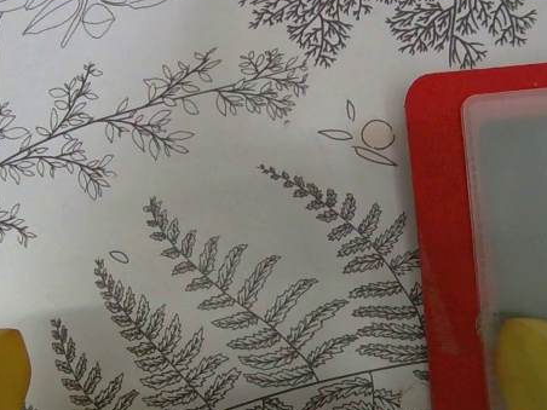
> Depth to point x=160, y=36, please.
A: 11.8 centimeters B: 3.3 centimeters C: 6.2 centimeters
A
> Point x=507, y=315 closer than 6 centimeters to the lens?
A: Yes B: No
B
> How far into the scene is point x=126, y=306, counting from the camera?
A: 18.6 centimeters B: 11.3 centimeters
B
